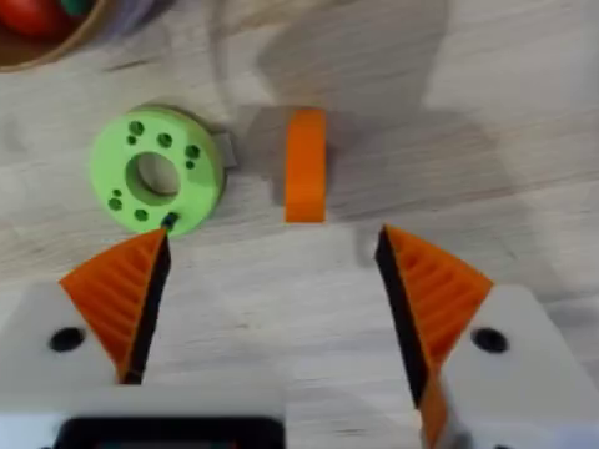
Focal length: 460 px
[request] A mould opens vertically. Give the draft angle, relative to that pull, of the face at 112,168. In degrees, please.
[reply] about 86°
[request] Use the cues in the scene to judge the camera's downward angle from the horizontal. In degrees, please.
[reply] about 65°
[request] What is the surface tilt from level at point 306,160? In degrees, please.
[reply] about 50°
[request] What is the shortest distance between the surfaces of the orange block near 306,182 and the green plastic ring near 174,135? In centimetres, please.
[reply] about 5.1 centimeters
